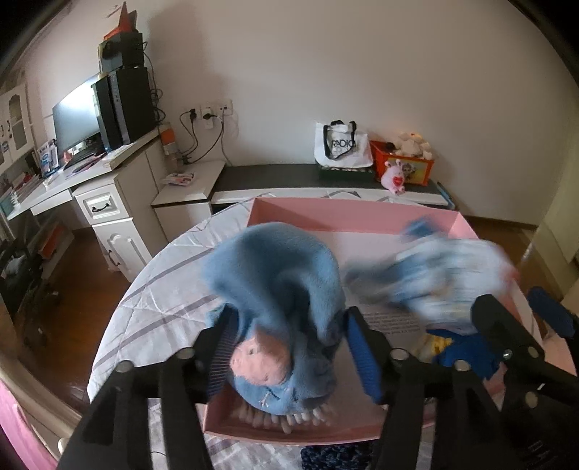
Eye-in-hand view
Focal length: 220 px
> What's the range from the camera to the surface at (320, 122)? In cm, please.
Approximately 108.3 cm.
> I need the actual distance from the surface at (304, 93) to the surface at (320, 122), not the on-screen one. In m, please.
Approximately 0.188 m.
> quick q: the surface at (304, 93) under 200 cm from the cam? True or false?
True.
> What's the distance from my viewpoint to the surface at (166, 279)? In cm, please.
Approximately 25.0 cm.
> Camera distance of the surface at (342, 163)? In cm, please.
Approximately 110.0 cm.
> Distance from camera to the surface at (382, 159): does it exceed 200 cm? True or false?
False.
